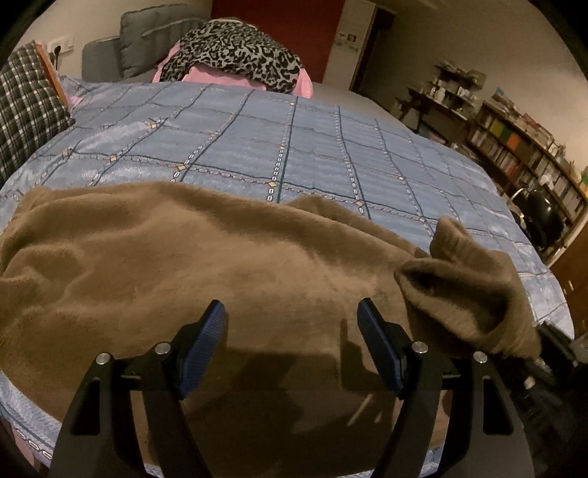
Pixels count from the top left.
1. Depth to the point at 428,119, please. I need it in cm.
261.4 cm
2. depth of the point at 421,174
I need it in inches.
19.3 in
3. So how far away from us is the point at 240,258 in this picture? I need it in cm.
17.0 cm
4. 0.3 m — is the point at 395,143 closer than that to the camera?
Nope
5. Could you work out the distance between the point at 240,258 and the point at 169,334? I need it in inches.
3.0 in
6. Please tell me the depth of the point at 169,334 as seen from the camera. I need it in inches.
4.7 in
